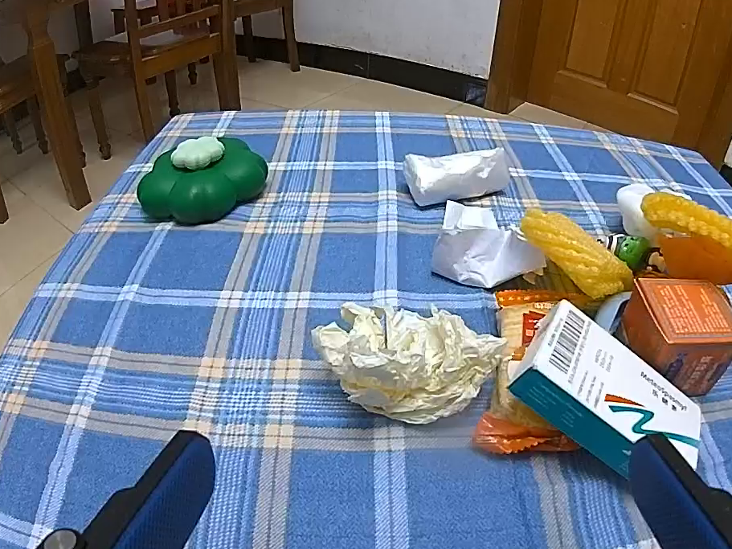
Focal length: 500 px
Determine the physical width of the white tissue @ column 411, row 369. Give it in cm. Answer in a sentence.
I'd estimate 4.6cm.
What's the physical length of the white tissue @ column 411, row 369, in cm? Answer in a sentence.
I'd put the white tissue @ column 411, row 369 at 7.3cm.
How far is the orange box @ column 679, row 325 from me, looking through this camera, in cm? Tell me briefly.
About 20.7cm from the camera.
